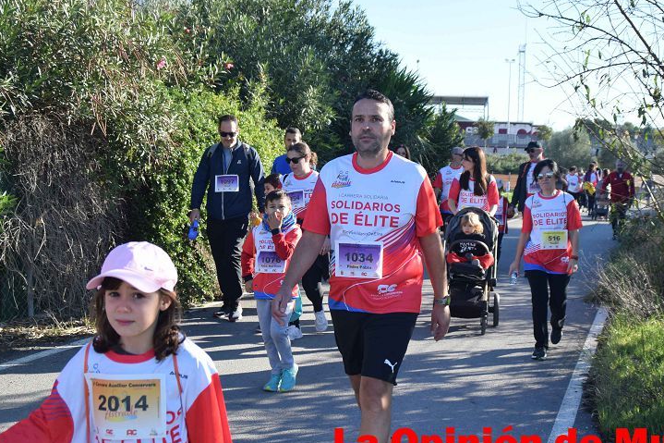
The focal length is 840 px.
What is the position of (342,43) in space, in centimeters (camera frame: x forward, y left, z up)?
(2309, -28, 488)

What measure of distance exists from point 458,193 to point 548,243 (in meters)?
3.00

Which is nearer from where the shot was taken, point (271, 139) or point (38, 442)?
point (38, 442)

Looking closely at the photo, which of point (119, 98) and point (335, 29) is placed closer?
point (119, 98)

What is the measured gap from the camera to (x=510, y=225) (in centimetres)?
2649

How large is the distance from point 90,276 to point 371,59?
15.3 metres

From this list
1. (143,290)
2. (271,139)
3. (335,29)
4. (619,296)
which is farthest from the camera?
(335,29)

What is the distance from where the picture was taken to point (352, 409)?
6.28 m

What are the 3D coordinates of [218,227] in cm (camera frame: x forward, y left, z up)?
(994, 134, -7)

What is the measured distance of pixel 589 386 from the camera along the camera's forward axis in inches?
274

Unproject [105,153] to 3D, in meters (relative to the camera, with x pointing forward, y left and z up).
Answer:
(9.91, 2.64, 0.80)

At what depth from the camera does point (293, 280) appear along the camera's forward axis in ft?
16.0

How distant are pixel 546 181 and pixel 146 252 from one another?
6.21m

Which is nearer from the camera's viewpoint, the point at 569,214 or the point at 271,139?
the point at 569,214

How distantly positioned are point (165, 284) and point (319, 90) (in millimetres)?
16896

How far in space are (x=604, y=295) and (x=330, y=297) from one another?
24.2 ft

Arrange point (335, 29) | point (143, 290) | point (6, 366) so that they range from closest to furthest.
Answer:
point (143, 290)
point (6, 366)
point (335, 29)

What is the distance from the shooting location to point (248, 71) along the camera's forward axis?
62.6 feet

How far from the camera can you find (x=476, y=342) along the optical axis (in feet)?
29.0

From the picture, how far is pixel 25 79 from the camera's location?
8.89 m

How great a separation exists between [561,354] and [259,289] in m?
3.29

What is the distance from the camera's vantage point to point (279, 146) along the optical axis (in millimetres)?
15821

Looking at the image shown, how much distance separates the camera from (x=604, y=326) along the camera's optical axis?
948 centimetres
